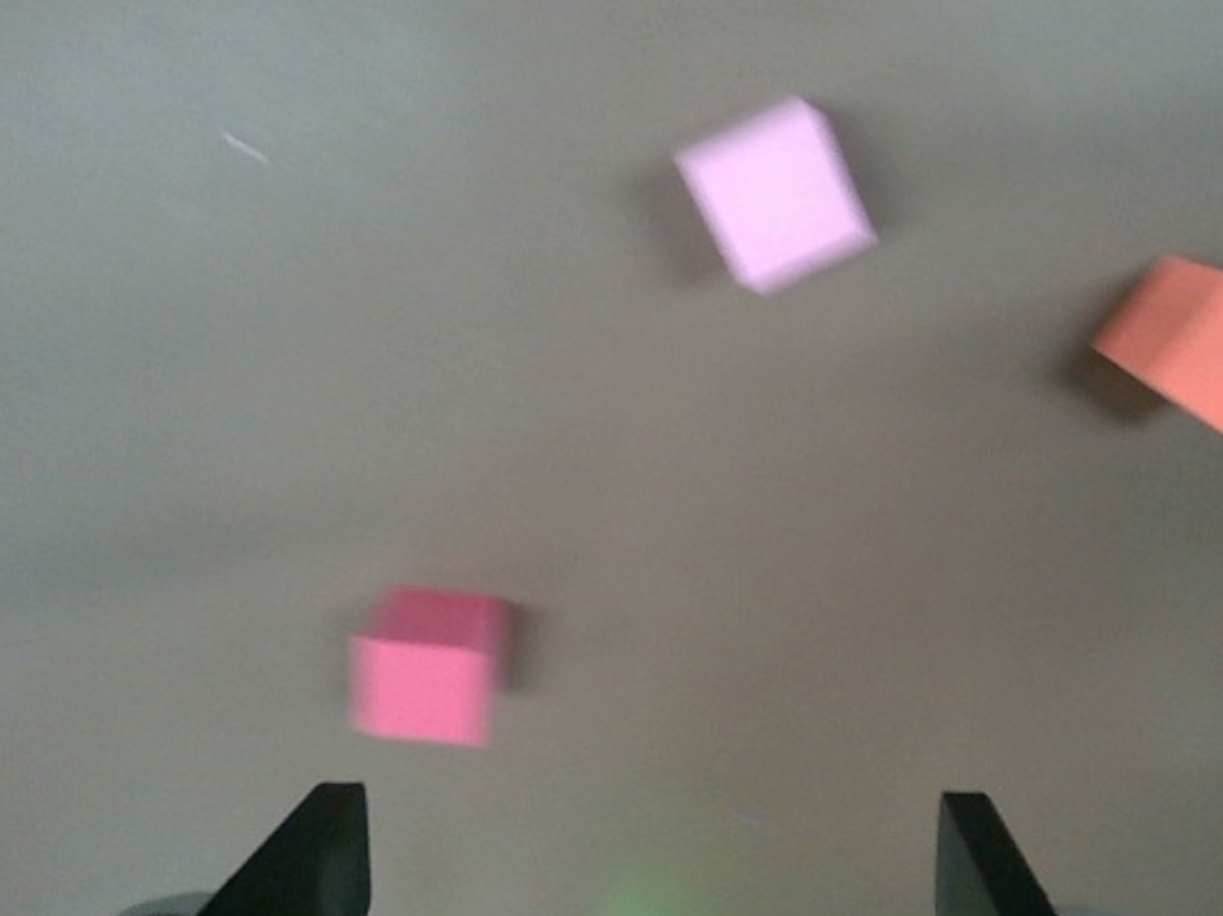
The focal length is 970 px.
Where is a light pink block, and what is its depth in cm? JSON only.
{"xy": [771, 186], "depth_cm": 42.0}
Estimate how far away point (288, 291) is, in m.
0.484
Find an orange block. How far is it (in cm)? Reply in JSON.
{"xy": [1199, 336], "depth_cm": 45.2}
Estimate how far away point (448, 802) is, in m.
0.607
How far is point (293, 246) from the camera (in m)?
0.476
